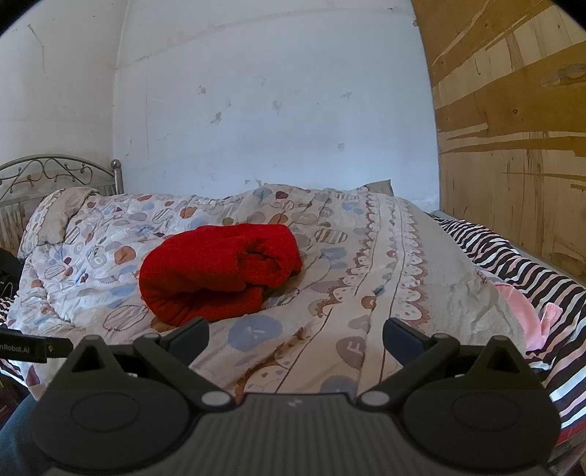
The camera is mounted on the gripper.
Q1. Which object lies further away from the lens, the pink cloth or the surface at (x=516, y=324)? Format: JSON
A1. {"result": "pink cloth"}

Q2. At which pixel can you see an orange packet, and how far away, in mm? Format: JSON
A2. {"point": null, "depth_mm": null}

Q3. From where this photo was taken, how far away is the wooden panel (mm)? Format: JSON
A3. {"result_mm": 637}

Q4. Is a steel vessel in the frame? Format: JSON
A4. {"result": false}

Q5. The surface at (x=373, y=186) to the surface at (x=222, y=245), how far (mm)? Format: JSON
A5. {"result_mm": 1121}

